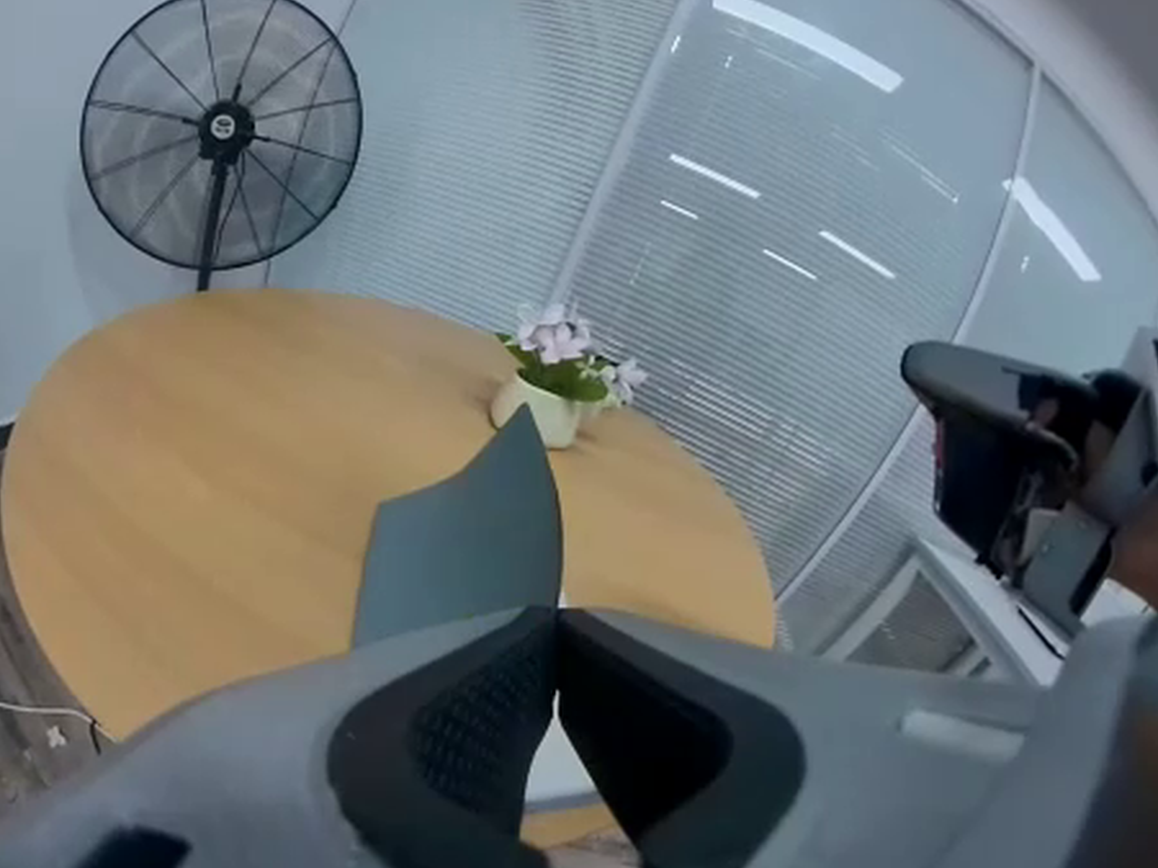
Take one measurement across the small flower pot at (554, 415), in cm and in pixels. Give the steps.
Actual size ≈ 12.3 cm
Edges: (494, 396), (577, 430)
Size in the image = √((577 − 494)² + (430 − 396)²) = 90 px
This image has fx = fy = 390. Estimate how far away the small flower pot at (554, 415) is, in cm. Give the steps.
Depth = focal length × actual size ÷ size in the image = 390 × 12.3 ÷ 90 = 53.3 cm
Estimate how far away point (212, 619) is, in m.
0.162
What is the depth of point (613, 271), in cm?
102.0
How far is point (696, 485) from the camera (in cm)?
63.7
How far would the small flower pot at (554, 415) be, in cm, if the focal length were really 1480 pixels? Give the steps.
Depth = focal length × actual size ÷ size in the image = 1480 × 12.3 ÷ 90 = 202.3 cm
